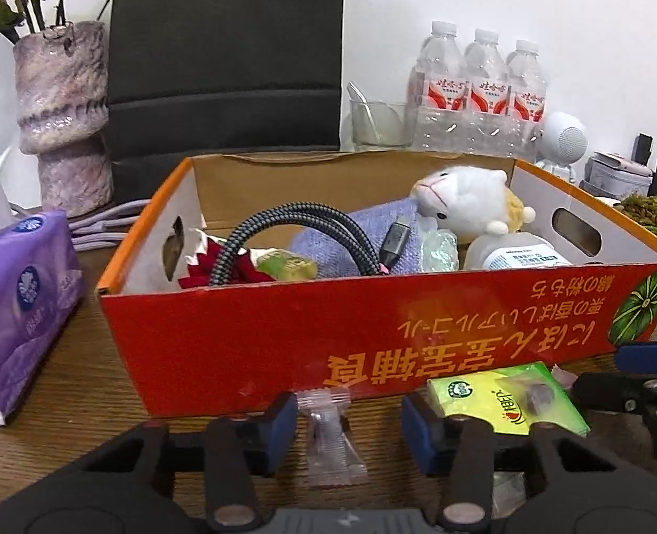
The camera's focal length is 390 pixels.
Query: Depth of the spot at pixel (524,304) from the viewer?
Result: 164 millimetres
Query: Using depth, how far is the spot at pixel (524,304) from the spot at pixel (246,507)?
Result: 151 millimetres
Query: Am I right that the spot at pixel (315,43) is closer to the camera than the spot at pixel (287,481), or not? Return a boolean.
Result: false
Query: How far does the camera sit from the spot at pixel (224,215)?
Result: 355 millimetres
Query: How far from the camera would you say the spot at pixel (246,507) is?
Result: 59 millimetres
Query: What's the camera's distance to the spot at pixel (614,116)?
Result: 522 millimetres
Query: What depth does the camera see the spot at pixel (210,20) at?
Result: 339 millimetres
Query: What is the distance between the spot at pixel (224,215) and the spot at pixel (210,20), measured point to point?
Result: 213 millimetres
